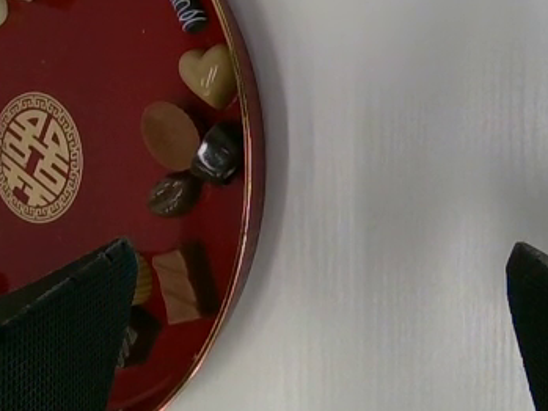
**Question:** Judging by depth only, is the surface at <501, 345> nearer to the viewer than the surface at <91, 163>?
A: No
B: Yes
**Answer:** B: Yes

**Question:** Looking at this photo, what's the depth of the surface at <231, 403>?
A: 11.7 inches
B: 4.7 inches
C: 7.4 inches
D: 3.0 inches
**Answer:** A: 11.7 inches

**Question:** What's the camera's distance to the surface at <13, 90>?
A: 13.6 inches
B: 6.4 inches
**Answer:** A: 13.6 inches

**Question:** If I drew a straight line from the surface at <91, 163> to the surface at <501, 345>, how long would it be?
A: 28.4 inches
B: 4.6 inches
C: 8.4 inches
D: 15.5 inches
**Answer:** C: 8.4 inches

